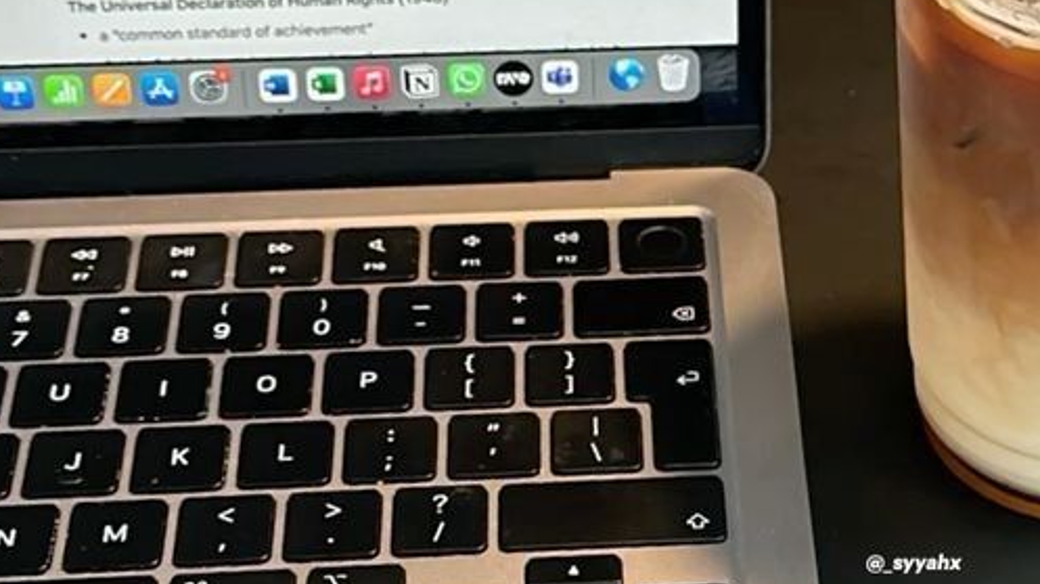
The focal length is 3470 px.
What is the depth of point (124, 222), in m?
0.683
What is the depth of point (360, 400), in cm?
64.0
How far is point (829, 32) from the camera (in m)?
0.757
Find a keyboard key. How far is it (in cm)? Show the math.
Location: (612, 513)
Edge pixels: (501, 520), (725, 507)
Span in the image = sqrt((725 - 501)^2 + (520 - 507)^2) = 224 px
Real span ≈ 4.0 cm
Distance from the camera = focal length * real span / span in the image = 3470 * 4.0 / 224 = 62.0 cm
